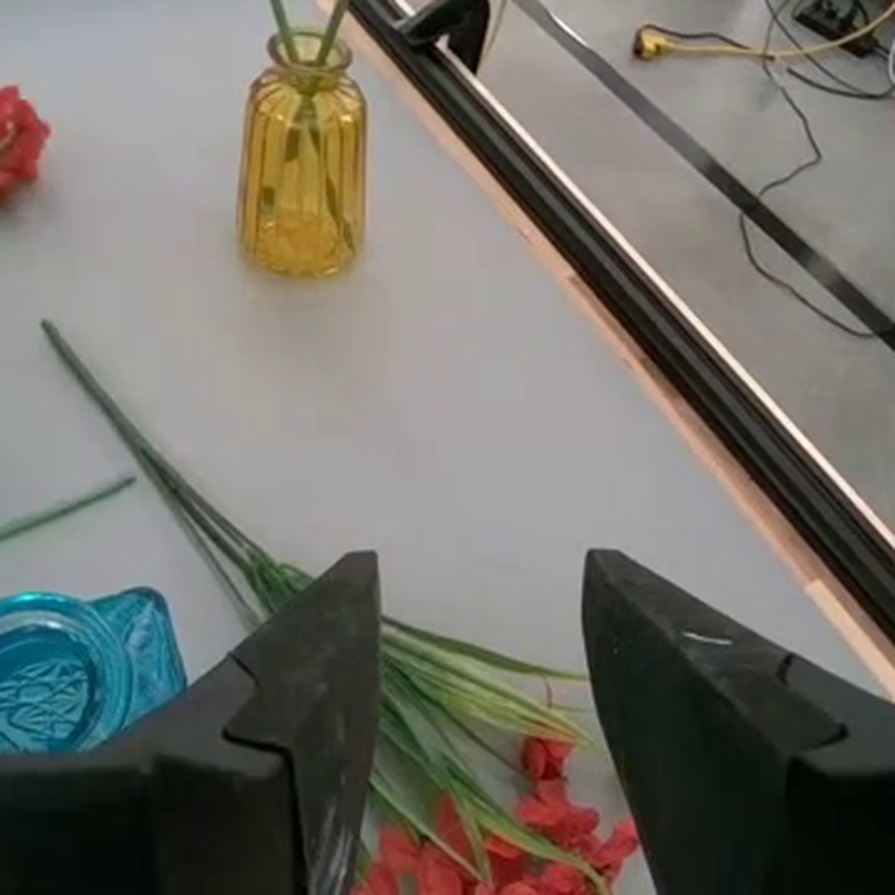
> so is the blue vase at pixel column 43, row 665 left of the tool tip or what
Yes.
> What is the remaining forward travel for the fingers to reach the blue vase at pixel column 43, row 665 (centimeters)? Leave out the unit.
5.9
